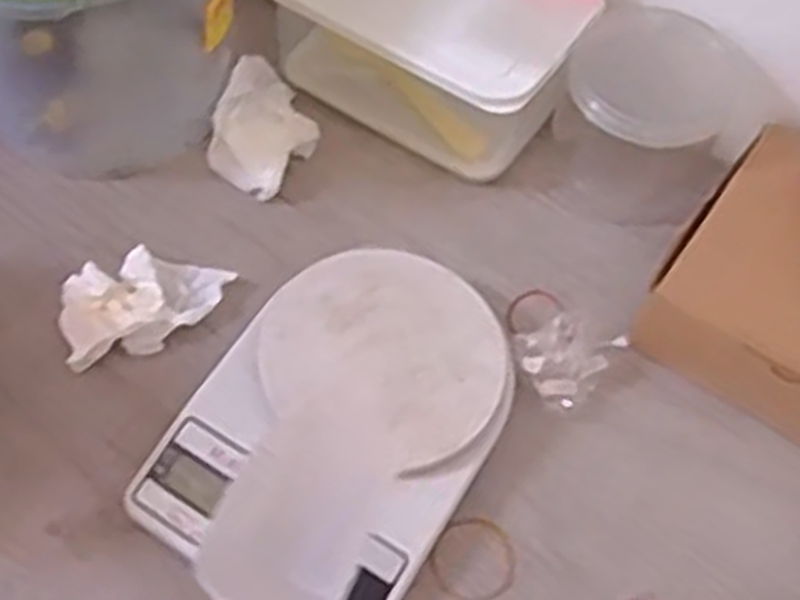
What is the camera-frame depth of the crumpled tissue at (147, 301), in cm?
62.6
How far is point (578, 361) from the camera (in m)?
0.580
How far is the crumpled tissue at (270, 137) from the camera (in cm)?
69.2
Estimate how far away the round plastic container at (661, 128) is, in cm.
65.2
